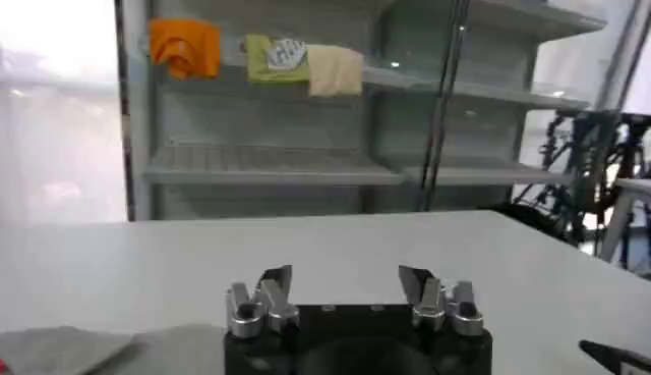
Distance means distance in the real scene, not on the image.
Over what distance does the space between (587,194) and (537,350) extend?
1.902 metres

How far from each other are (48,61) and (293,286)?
1542mm

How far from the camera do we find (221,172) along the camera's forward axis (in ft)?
3.500

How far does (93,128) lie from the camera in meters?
1.425

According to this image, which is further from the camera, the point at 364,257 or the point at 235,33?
the point at 235,33

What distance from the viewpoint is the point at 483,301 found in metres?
0.407

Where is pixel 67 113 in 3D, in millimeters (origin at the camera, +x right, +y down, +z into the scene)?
(-1078, -324, 1384)

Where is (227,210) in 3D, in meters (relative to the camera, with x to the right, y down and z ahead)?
(-0.436, 0.082, 1.474)

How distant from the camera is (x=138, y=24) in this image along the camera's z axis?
972 millimetres

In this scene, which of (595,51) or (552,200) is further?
(552,200)

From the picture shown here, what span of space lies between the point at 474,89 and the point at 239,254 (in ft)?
3.928

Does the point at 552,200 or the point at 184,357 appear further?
the point at 552,200

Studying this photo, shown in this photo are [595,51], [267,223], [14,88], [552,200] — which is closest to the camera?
[267,223]

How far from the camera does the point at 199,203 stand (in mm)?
1425

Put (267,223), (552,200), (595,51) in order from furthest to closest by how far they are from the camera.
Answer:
(552,200)
(595,51)
(267,223)

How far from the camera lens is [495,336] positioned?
0.346 m

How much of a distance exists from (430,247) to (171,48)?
847 millimetres

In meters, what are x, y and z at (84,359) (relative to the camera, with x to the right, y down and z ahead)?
(-0.187, 0.129, 0.257)

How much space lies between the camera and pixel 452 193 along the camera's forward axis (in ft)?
6.070

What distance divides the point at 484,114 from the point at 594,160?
65.1 cm

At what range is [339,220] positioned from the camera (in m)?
0.613

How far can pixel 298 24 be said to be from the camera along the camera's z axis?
4.580 feet

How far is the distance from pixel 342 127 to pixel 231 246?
1.164 meters
